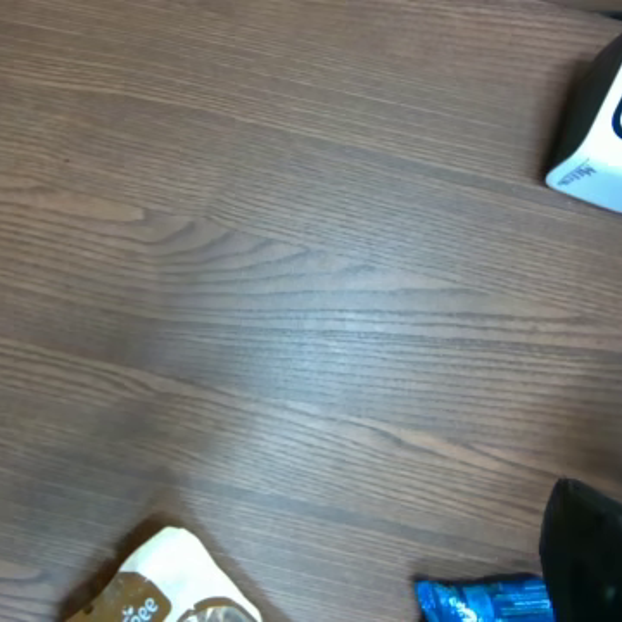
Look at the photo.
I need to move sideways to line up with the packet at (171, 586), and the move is 4.7 cm to the left.
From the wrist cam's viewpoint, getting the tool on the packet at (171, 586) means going down.
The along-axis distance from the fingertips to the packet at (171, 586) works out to 20.1 cm.
